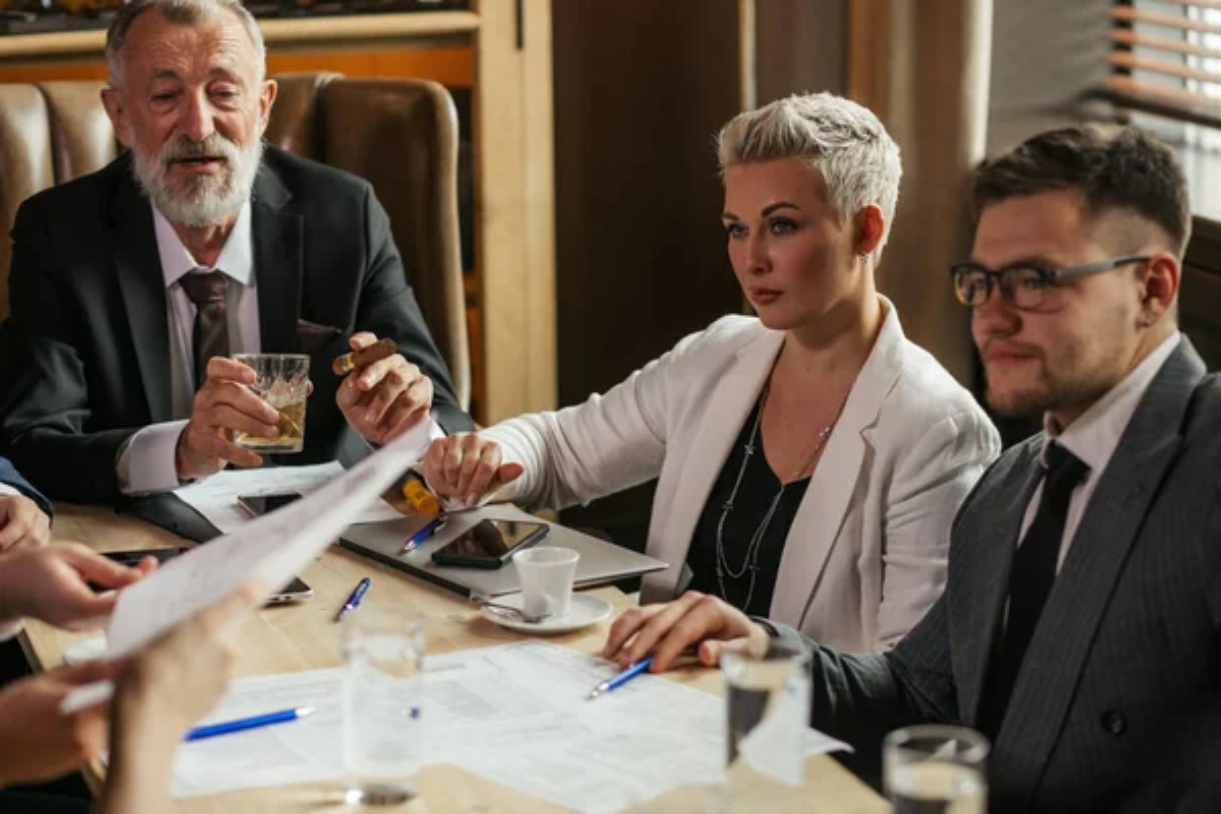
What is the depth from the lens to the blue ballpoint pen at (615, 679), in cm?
231.5
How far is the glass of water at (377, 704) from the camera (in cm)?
208.8
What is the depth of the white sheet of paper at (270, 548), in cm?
206.9
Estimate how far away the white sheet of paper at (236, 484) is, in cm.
292.6
